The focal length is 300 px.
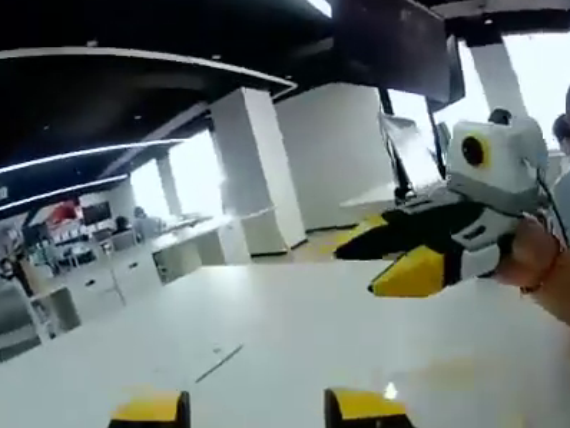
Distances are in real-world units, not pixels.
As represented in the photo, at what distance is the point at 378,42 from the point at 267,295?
77.7 cm

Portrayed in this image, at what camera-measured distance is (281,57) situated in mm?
4048

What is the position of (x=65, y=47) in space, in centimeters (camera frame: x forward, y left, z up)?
(172.6, 173.1, 146.8)

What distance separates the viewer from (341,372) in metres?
0.358

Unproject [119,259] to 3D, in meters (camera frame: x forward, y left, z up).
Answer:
(2.524, 1.554, -0.403)

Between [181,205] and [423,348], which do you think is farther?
[181,205]

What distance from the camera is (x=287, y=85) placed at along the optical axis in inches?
194.34

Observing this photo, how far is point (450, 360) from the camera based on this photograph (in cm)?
31.7

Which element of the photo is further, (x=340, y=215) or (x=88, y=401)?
(x=340, y=215)

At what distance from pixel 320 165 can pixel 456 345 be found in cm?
472.3

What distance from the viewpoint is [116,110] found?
365.9 cm

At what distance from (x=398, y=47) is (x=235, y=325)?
0.910 m

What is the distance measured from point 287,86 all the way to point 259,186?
77.34 inches

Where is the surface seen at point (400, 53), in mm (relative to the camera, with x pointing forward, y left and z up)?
(801, -367, 506)

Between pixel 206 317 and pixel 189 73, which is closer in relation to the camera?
pixel 206 317

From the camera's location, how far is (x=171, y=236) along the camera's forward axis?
3479 millimetres

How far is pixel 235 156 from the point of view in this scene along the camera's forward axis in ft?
14.951

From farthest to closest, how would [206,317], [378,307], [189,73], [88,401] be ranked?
[189,73], [206,317], [378,307], [88,401]

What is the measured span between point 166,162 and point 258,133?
237.9cm

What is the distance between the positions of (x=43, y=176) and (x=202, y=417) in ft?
19.706

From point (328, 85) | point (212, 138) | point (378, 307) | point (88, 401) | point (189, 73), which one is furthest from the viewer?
point (212, 138)

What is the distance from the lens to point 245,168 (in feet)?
14.750

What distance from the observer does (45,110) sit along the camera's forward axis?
8.643 feet
